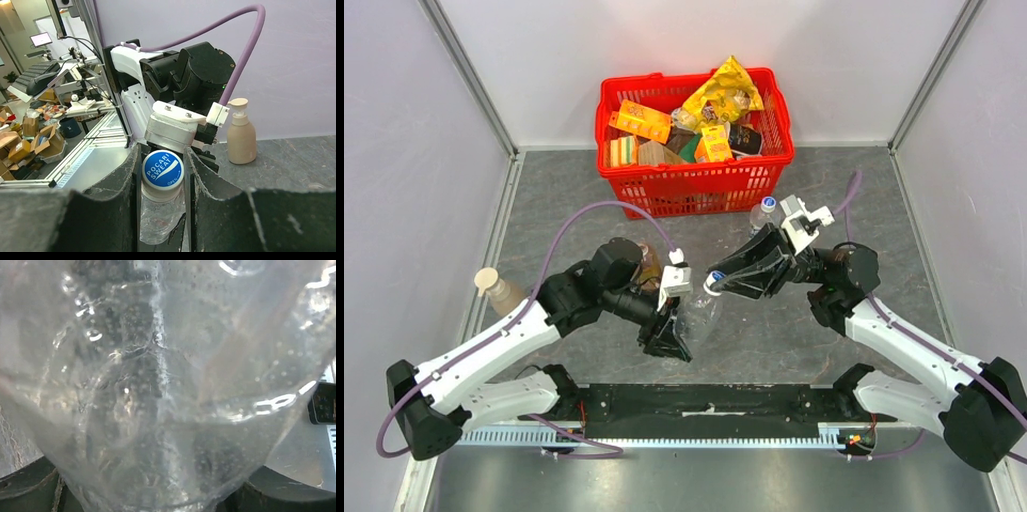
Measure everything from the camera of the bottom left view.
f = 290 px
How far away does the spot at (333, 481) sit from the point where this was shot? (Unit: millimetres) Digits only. 549
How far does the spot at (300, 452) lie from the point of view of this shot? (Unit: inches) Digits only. 20.6
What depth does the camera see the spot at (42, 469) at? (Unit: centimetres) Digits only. 8.5
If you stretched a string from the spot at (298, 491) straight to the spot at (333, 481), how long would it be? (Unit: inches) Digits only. 22.7
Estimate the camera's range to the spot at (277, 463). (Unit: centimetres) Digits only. 49.2
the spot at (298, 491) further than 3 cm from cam yes
